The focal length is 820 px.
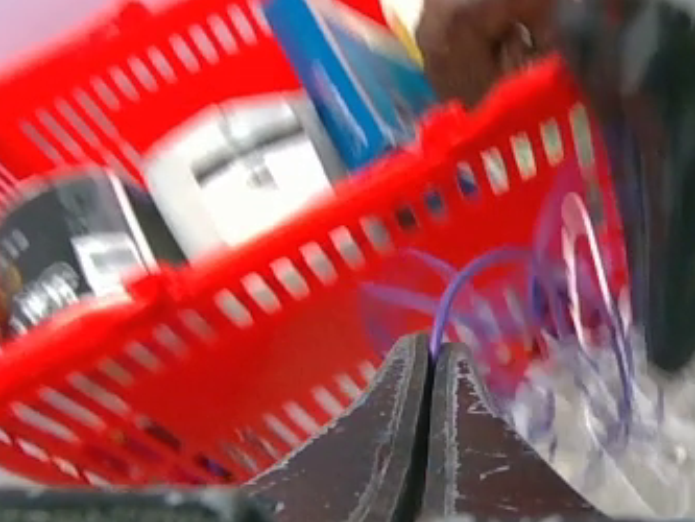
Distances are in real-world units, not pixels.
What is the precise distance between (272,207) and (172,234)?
2.60 inches

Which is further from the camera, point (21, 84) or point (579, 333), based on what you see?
point (21, 84)

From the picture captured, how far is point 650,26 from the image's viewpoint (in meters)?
0.198

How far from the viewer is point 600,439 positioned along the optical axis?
489mm

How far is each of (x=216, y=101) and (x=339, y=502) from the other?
0.596m

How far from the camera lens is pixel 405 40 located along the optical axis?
0.541 metres

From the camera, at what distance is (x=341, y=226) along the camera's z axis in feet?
1.225

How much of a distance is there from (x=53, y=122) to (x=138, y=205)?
0.711 feet

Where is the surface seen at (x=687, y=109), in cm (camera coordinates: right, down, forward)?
(9.2, -4.1, 21.1)

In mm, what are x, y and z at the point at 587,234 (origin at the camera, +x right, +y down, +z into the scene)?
(132, -14, 439)

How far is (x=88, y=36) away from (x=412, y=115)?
25.6 centimetres

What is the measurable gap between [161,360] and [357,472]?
0.339 meters

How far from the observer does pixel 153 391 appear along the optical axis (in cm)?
42.7

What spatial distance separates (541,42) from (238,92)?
0.247 m

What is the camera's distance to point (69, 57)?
611mm

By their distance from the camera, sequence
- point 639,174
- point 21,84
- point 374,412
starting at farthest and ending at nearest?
1. point 21,84
2. point 639,174
3. point 374,412

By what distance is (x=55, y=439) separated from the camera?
43.3 centimetres

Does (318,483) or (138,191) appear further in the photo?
(138,191)

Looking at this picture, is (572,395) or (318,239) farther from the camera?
(572,395)

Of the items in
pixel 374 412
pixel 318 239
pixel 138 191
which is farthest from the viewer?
pixel 138 191

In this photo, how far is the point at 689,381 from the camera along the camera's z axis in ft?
1.596

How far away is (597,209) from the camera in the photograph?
0.428 meters

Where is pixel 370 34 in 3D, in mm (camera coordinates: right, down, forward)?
(17, -156, 567)
